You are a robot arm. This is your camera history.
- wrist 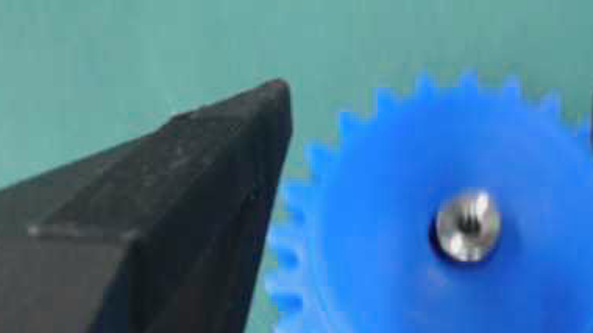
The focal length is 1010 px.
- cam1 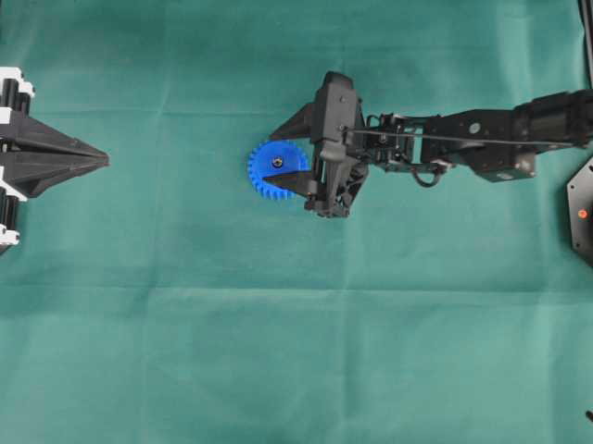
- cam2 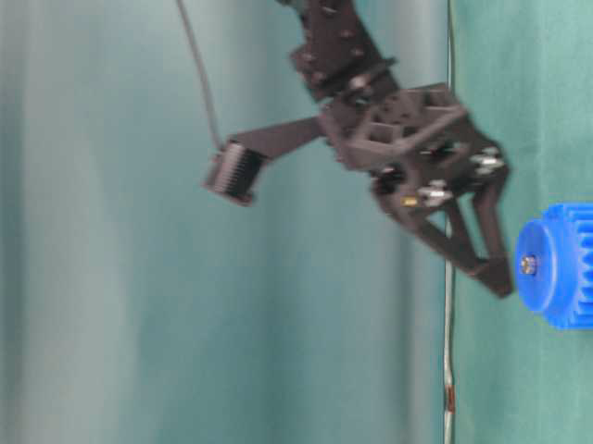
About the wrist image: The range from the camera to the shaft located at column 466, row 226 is nineteen centimetres.
